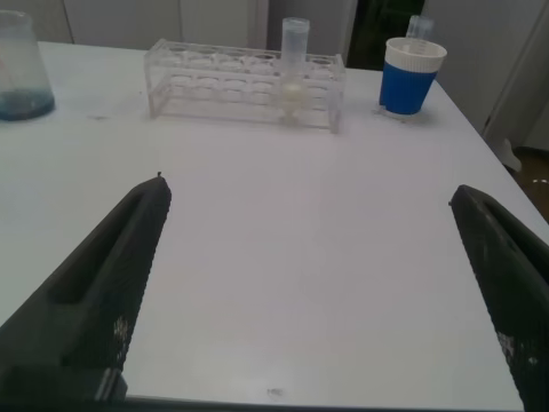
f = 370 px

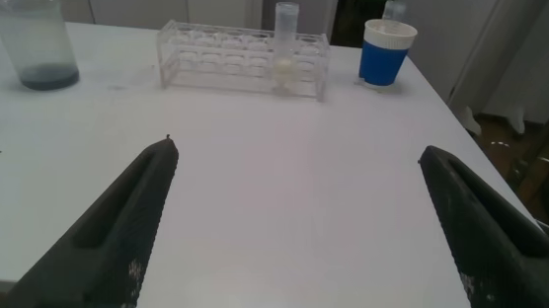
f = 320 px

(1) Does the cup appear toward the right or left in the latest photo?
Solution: right
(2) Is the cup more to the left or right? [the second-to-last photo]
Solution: right
